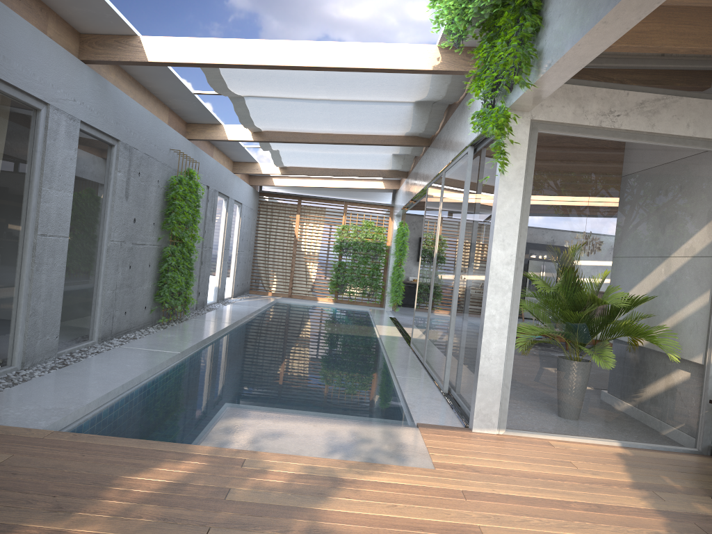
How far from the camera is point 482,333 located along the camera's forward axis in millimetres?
5187

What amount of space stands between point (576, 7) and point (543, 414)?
322 cm

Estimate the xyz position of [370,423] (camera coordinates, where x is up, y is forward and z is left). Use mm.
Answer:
(-1298, 5106, -118)

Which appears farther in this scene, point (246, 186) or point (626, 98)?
point (246, 186)

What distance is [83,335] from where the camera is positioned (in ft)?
23.6

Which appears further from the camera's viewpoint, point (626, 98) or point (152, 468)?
point (626, 98)

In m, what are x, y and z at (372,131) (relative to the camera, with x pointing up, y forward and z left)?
(2.27, 10.33, -0.27)

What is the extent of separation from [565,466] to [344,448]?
1.61 meters

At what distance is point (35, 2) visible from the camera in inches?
215

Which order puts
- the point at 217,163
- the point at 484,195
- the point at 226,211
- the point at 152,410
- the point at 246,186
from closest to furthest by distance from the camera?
the point at 152,410 → the point at 484,195 → the point at 217,163 → the point at 226,211 → the point at 246,186

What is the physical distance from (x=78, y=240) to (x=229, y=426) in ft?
11.1

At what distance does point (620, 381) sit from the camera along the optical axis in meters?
5.24

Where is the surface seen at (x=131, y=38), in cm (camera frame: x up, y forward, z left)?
(236, 638, 232)

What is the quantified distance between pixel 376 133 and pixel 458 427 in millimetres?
6434

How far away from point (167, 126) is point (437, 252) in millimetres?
4430

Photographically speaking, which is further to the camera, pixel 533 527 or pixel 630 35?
pixel 630 35

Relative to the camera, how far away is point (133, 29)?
20.5 ft

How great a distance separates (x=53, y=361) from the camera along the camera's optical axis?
20.6 ft

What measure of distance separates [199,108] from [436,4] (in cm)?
499

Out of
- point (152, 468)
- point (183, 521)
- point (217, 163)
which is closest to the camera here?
point (183, 521)

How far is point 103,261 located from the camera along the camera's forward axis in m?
7.44

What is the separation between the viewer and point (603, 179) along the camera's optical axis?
5.21 meters

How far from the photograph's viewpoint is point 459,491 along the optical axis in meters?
3.75
